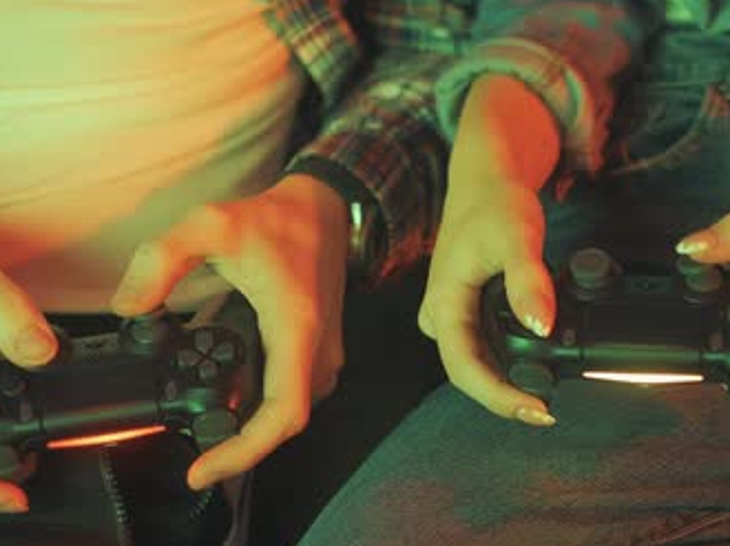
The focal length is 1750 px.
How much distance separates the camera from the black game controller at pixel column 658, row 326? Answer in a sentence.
I'd say 83.0cm.
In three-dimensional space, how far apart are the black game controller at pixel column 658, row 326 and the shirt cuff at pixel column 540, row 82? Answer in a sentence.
I'd say 19.8cm.
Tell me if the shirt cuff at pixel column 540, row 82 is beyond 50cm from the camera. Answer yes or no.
yes
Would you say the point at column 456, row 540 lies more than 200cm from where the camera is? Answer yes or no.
no
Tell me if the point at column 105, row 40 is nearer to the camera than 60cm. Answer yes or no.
no
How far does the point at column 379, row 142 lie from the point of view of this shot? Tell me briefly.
Around 102.0cm.
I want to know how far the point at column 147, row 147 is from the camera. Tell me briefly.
Maybe 100.9cm.
